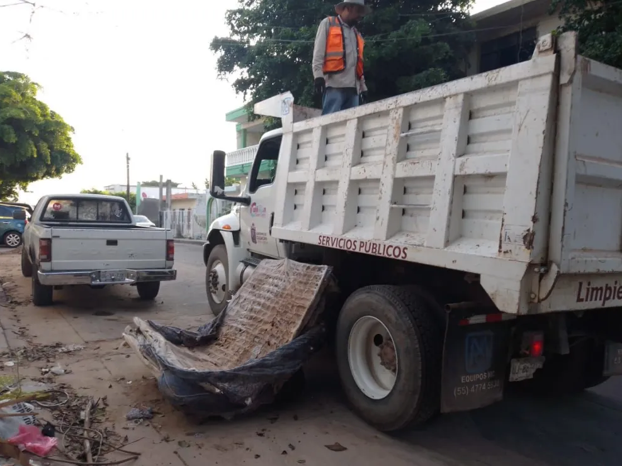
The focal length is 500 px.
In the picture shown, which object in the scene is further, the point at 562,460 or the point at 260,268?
the point at 260,268

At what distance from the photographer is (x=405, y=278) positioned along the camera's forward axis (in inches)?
152

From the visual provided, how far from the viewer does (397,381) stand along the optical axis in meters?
3.27

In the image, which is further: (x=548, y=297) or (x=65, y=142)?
(x=65, y=142)

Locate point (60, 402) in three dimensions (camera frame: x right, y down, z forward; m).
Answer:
(-1.91, 1.29, 3.80)

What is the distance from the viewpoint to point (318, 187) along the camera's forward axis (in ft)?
14.5

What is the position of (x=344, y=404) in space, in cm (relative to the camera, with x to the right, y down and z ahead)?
(28, 140, 407)

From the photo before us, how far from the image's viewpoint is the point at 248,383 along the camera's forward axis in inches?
140

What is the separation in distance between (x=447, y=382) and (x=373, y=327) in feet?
2.55

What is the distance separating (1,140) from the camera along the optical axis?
58.0ft

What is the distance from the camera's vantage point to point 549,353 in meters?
3.33

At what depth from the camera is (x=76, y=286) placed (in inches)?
362

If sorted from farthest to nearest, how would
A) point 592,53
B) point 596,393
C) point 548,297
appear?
1. point 592,53
2. point 596,393
3. point 548,297

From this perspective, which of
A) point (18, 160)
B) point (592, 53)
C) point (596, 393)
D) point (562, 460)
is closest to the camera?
point (562, 460)

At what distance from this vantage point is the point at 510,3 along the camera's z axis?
36.3 feet

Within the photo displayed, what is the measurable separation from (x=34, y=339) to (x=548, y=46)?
580cm

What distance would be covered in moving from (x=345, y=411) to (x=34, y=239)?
19.3ft

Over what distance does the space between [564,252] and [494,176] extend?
58cm

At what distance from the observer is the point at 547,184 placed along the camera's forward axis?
2600 millimetres

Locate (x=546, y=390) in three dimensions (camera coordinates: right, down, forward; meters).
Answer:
(2.05, 1.37, 4.32)

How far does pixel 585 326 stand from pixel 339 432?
1895 millimetres

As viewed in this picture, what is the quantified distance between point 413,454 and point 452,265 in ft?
4.14

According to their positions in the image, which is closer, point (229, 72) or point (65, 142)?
point (229, 72)
